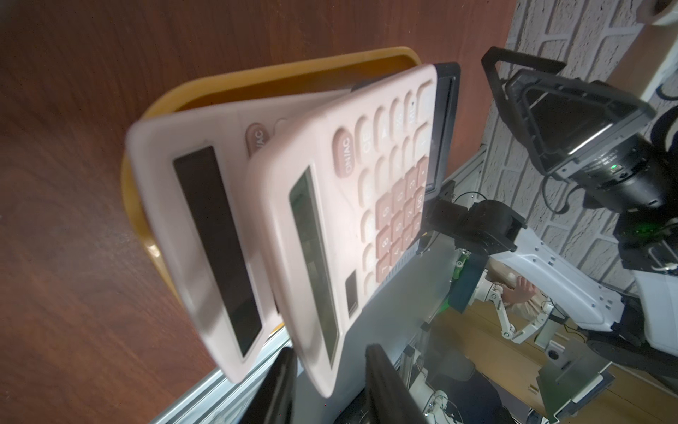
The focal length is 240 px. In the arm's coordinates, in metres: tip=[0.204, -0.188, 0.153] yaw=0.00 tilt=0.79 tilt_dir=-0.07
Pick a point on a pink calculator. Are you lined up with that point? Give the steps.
Pink calculator: at (349, 220)
Spot straight below the gripper: (324, 344)
Gap right in the image ≈ 0.027 m
Gap up in the image ≈ 0.040 m
Image right, in the arm's axes = (cos(yaw), sin(yaw)) = (cos(0.00), sin(0.00)) = (1.000, 0.000)
Image up, in the arm's axes = (-sin(yaw), cos(yaw)) = (0.000, 1.000)
Move = gap right * image right + gap up * image up = 0.027 * (1.000, 0.000) + 0.040 * (0.000, 1.000) = (0.027, 0.040) m
Target = tip + move = (0.204, -0.188) + (0.027, 0.040) = (0.231, -0.148) m
Length of the move = sqrt(0.027^2 + 0.040^2) = 0.048 m
Lined up (within 0.02 m)? 0.048 >= 0.02, so no
